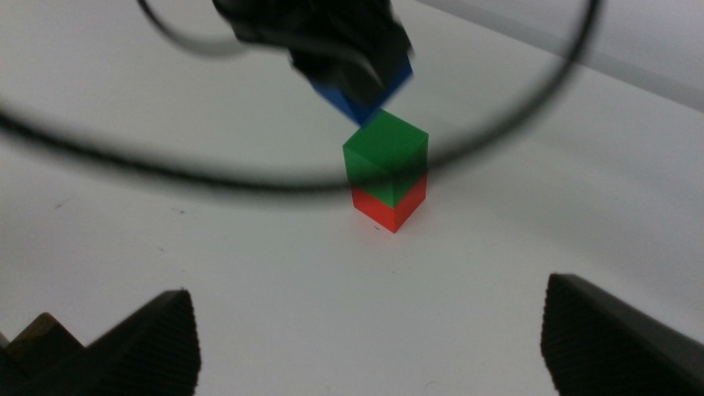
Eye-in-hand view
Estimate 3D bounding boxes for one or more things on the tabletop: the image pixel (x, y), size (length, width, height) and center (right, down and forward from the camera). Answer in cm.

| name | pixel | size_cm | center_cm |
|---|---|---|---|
| red cube | [391, 218] | [6.6, 3.7, 3.7] | [3.6, 0.9, 44.5] |

